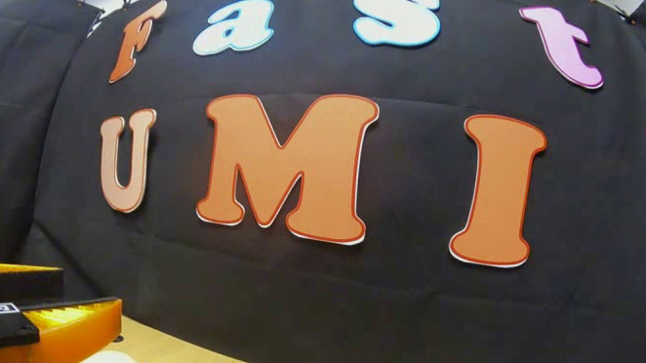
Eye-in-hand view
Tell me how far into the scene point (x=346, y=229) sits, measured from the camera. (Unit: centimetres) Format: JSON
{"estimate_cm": 54}
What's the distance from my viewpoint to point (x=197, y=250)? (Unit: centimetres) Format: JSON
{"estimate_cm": 64}
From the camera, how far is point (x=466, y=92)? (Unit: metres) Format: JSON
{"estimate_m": 0.51}
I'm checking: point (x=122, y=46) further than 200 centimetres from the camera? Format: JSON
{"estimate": false}
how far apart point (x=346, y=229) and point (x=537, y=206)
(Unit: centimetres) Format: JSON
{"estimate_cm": 34}
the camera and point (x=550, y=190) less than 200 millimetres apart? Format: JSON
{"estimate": false}
